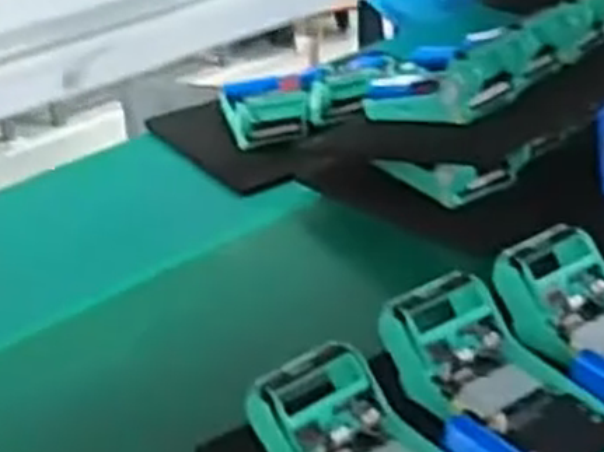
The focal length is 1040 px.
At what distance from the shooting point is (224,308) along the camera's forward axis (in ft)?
3.062

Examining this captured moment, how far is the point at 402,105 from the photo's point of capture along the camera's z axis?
3.289 feet

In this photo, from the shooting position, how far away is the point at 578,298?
0.748 meters

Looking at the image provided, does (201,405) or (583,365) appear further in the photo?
(201,405)

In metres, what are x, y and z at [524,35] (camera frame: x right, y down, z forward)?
(0.211, -0.180, 0.967)

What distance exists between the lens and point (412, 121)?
1003 millimetres

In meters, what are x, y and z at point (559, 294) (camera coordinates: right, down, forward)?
(0.186, 0.049, 0.741)

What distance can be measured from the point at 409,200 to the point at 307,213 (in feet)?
0.534

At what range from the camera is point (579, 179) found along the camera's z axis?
106.1 centimetres

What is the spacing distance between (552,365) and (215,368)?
0.352 meters

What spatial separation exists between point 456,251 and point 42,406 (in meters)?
0.466

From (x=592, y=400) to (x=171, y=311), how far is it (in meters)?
0.389

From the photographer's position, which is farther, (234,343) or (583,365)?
(234,343)

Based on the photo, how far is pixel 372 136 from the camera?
3.525 feet

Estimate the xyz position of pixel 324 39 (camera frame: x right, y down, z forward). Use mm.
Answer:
(43, -352, 1946)

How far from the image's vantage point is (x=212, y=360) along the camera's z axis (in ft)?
3.062

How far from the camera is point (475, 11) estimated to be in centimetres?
169.2

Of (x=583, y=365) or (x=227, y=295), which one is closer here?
(x=583, y=365)

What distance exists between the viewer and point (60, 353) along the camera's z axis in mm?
881

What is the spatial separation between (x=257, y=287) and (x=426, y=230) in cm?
24.9

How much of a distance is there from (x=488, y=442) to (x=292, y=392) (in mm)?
121
